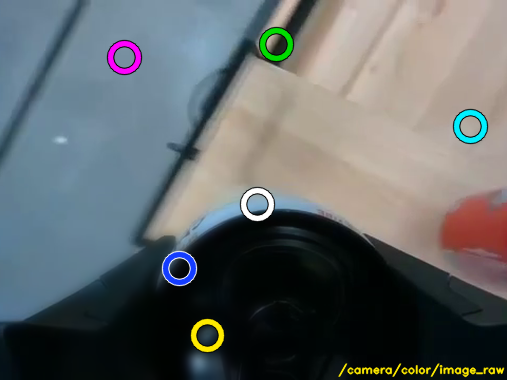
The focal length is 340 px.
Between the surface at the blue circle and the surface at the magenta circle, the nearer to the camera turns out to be the surface at the blue circle.
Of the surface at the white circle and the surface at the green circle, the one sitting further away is the surface at the green circle.
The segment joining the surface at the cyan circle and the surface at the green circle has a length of 25 cm.
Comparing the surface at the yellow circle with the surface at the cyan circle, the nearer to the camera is the surface at the yellow circle.
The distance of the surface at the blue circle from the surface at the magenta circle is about 166 cm.
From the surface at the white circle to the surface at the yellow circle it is 3 cm.
